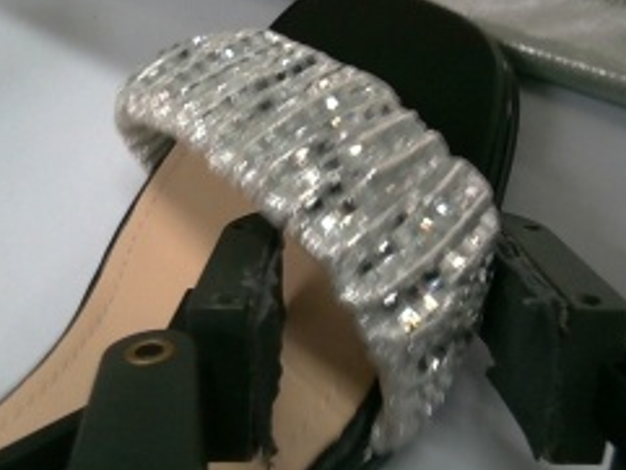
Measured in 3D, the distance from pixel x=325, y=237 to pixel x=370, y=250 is 0.006 m.
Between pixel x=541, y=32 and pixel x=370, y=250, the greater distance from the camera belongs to pixel x=541, y=32.
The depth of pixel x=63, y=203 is 0.165 m.
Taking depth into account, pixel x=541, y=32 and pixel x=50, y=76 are 0.160 m apart.
